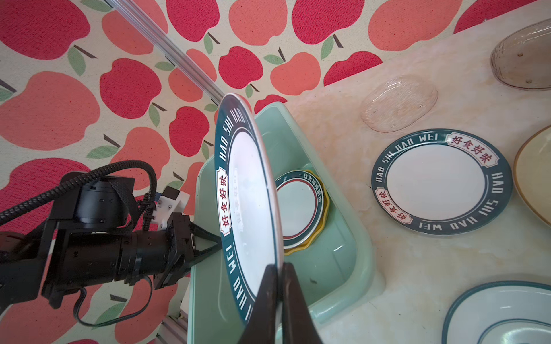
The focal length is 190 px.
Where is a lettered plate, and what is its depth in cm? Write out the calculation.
Location: (442, 179)
Edge pixels: (442, 129), (442, 234)
Size in the image = 234 − 129 = 105 px
True size ≈ 18.1 cm
Distance from the camera = focal length × true size / size in the image = 190 × 18.1 / 105 = 32.8 cm
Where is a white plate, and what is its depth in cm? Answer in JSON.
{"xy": [500, 313], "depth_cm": 22.3}
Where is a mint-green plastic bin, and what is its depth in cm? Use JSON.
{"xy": [335, 269], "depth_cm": 35.7}
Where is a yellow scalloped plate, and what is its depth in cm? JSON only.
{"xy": [303, 246], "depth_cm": 38.6}
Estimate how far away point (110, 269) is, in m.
0.229
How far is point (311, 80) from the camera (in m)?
0.670
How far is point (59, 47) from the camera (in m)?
0.476
